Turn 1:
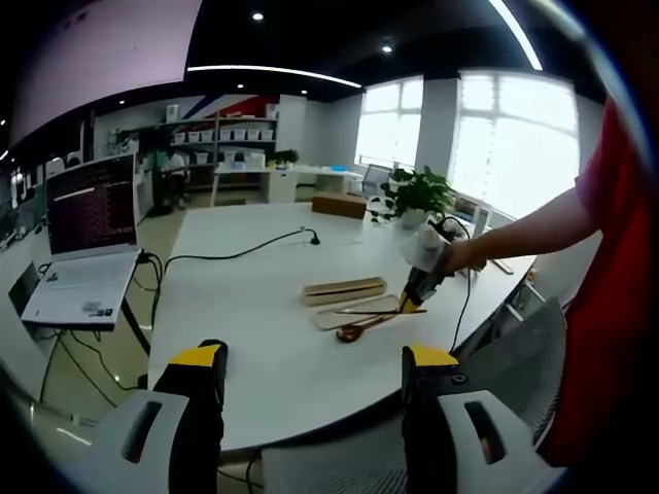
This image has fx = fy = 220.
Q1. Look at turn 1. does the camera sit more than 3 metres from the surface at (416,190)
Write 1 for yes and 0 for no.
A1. 0

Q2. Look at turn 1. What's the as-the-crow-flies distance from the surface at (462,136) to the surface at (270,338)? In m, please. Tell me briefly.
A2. roughly 3.35 metres

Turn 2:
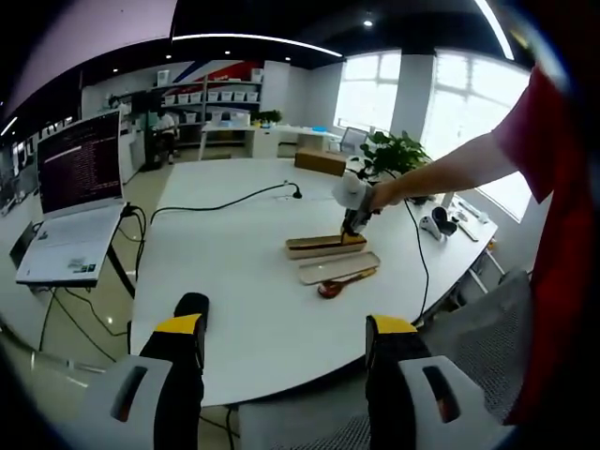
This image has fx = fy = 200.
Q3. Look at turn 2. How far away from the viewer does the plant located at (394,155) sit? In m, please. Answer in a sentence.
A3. I'd estimate 1.00 metres.

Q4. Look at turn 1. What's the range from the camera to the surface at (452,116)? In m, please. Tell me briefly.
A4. About 2.31 metres from the camera.

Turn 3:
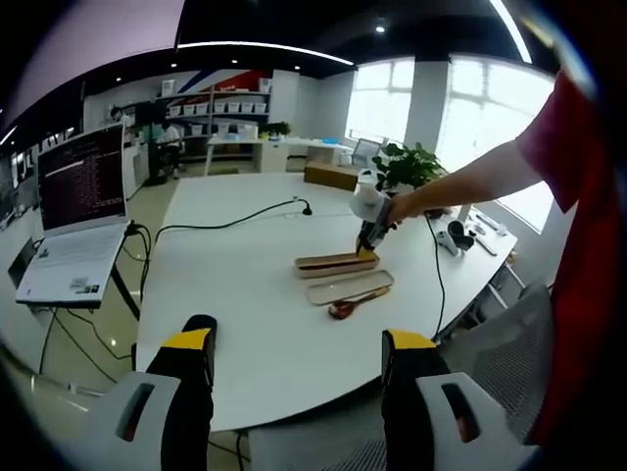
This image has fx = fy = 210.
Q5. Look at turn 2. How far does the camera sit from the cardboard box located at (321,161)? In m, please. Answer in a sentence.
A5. I'd say 1.12 metres.

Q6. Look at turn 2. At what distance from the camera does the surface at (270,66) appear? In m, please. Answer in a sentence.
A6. I'd say 4.44 metres.

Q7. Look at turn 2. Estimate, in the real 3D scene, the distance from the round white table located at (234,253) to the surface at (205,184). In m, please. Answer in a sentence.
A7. They're about 0.48 metres apart.

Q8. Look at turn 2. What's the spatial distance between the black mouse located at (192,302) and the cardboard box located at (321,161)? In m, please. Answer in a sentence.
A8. That's roughly 1.02 metres.

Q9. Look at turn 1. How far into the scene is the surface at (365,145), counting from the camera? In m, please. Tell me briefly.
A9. 4.48 metres, roughly.

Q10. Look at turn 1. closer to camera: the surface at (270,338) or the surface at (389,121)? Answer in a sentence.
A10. Pretty sure it's the surface at (270,338).

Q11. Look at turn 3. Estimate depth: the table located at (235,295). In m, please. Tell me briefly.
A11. Somewhere near 0.41 metres.

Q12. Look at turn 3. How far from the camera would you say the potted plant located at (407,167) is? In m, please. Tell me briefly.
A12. Depth: 1.03 metres.

